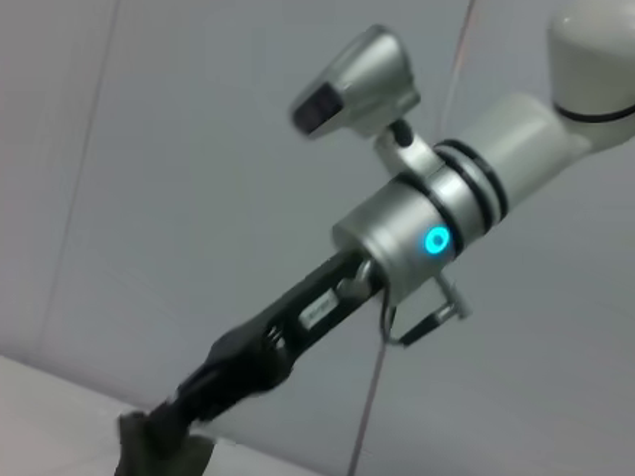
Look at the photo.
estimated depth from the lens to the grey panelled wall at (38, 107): 958 millimetres
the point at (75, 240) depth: 936 millimetres
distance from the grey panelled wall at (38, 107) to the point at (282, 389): 413 millimetres
